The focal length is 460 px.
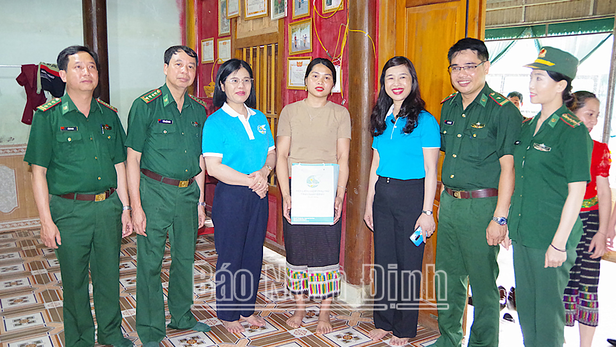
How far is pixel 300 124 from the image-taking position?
2754 millimetres

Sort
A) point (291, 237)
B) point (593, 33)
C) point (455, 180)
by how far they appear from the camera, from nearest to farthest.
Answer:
point (455, 180), point (291, 237), point (593, 33)

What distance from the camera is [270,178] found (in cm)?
455

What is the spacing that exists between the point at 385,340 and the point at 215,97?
180 centimetres

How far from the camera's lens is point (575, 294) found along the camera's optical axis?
2.49 m

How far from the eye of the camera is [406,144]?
2.53 m

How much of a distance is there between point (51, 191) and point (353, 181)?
1.84 m

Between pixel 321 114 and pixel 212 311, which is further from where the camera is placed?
pixel 212 311

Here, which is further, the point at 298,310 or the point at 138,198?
the point at 298,310

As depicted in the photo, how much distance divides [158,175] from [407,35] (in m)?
1.75

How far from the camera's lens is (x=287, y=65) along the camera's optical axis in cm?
399

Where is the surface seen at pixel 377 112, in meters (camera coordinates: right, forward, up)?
(0.41, 2.68, 0.35)

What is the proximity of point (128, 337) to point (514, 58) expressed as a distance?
6.89 meters

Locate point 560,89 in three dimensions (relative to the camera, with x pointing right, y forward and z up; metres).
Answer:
(1.07, 1.94, 0.35)

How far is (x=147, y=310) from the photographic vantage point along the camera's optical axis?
8.75ft

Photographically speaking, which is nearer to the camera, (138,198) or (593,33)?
(138,198)

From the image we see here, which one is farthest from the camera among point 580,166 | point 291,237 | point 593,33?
point 593,33

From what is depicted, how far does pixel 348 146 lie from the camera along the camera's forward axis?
2809mm

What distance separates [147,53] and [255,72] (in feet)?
6.41

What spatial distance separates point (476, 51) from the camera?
90.6 inches

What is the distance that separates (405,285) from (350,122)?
1027 millimetres

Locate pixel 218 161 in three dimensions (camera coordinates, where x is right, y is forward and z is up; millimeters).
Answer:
(-511, 2619, 68)

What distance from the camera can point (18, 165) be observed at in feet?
17.5
